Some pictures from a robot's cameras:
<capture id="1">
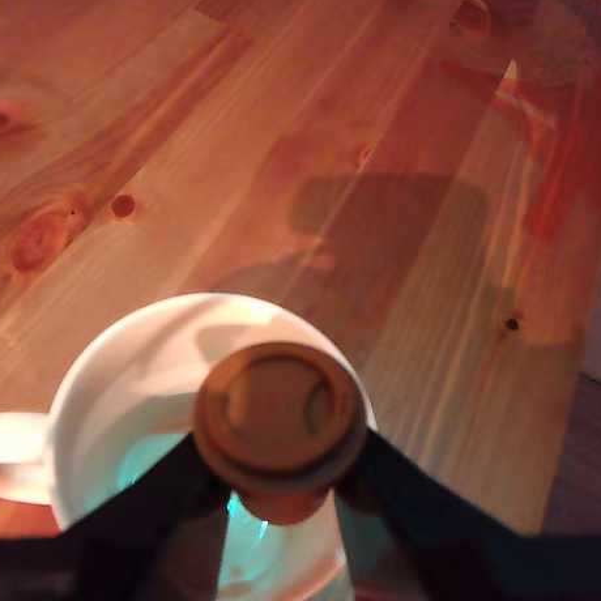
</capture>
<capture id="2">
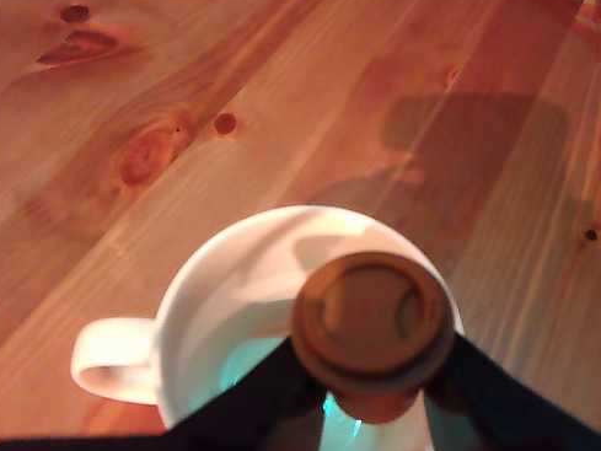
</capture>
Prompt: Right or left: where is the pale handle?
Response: left

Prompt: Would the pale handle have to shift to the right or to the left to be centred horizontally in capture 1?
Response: right

